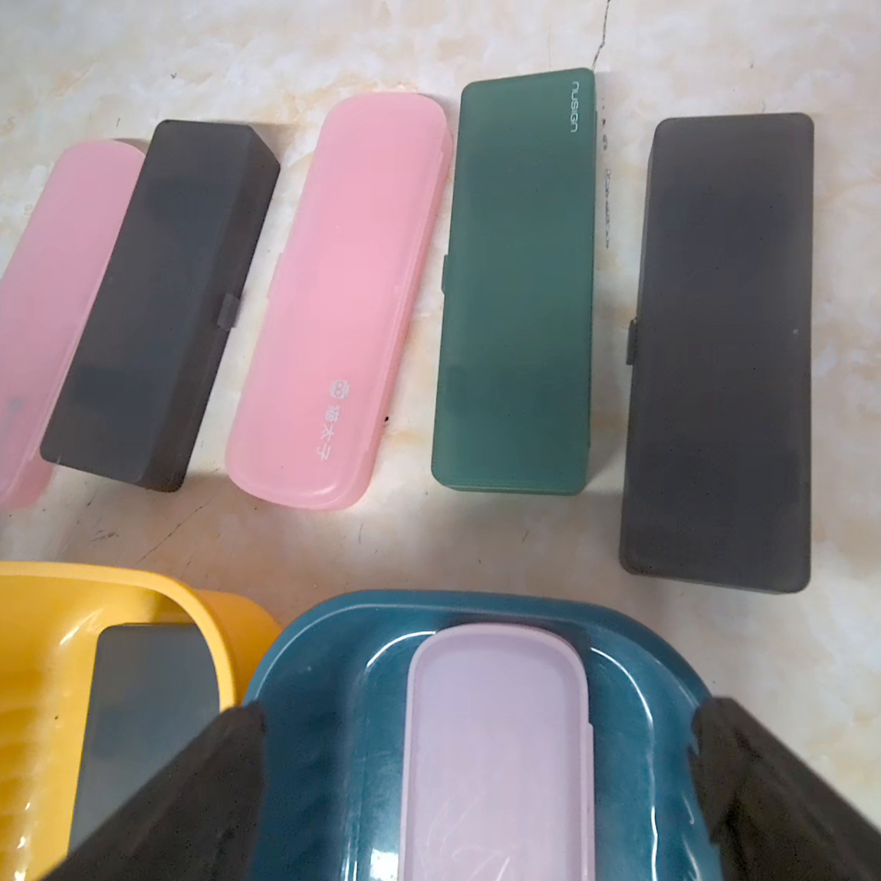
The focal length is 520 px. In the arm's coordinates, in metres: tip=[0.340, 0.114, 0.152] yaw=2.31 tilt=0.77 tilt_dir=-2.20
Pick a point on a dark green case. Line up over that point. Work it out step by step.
Dark green case: at (515, 277)
Spot straight below the gripper: (541, 680)
Error right in the image ~ -0.006 m
Error up in the image ~ 0.170 m
Image right, in the arm's axes = (cos(yaw), sin(yaw)) = (cos(2.31), sin(2.31)) = (-0.674, 0.739)
Image up, in the arm's axes = (-sin(yaw), cos(yaw)) = (-0.739, -0.674)
Move = error right * image right + error up * image up = -0.006 * (-0.674, 0.739) + 0.170 * (-0.739, -0.674) = (-0.122, -0.119) m
New position = tip + move = (0.340, 0.114) + (-0.122, -0.119) = (0.218, -0.005) m
Distance to move = sqrt((-0.122)**2 + (-0.119)**2) = 0.170 m
Already lined up (within 0.02 m)? 0.170 >= 0.02, so no
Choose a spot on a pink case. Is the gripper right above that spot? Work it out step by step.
Pink case: at (340, 302)
Spot straight below the gripper: (541, 680)
Error right in the image ~ -0.100 m
Error up in the image ~ 0.171 m
Image right, in the arm's axes = (cos(yaw), sin(yaw)) = (cos(2.31), sin(2.31)) = (-0.674, 0.739)
Image up, in the arm's axes = (-sin(yaw), cos(yaw)) = (-0.739, -0.674)
Move = error right * image right + error up * image up = -0.100 * (-0.674, 0.739) + 0.171 * (-0.739, -0.674) = (-0.059, -0.189) m
New position = tip + move = (0.340, 0.114) + (-0.059, -0.189) = (0.281, -0.075) m
Distance to move = sqrt((-0.059)**2 + (-0.189)**2) = 0.198 m
Lined up (within 0.02 m)? 0.198 >= 0.02, so no
